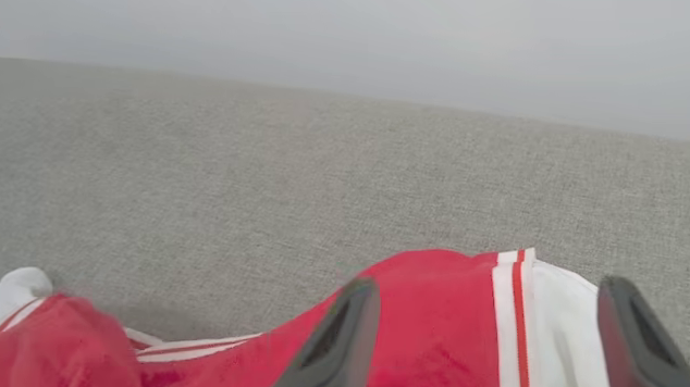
What's the z-distance of pixel <664, 219> from the camera?
A. 274 millimetres
B. 146 millimetres
=> A
the camera and pixel <458, 52> more than 1200 millimetres apart?
A. Yes
B. No
=> B
Which is closer to where the photo was taken from, pixel <255, 160> or pixel <490, 85>?
A. pixel <255, 160>
B. pixel <490, 85>
=> A
Estimate the camera's range to pixel <109, 348>.
A. 125 millimetres
B. 197 millimetres
=> B
I'd like to know the distance between pixel <255, 160> and pixel <664, 219>.
A. 489 millimetres
B. 262 millimetres
=> B
distance from camera to pixel <649, 125>?
A. 214 millimetres
B. 314 millimetres
C. 462 millimetres
D. 145 millimetres
=> C
How far apart, point to point, are pixel <649, 125> and pixel <458, 52>?
A. 194 millimetres
B. 129 millimetres
C. 291 millimetres
=> A
